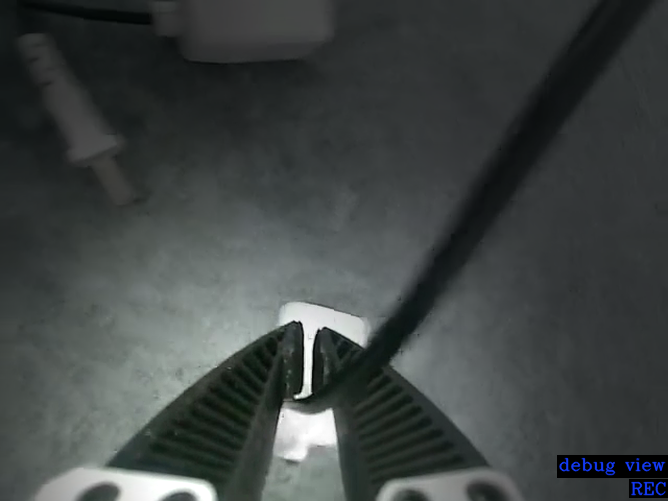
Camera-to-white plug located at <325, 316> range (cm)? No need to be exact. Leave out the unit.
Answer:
19
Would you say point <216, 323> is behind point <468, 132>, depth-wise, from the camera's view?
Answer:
No.
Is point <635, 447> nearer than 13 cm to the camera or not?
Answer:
No.
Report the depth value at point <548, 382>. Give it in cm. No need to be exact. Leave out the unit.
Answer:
25
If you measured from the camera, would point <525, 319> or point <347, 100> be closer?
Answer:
point <347, 100>
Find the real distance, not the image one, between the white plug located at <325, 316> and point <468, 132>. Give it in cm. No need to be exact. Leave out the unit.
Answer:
11
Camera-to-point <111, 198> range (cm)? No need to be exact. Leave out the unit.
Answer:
16
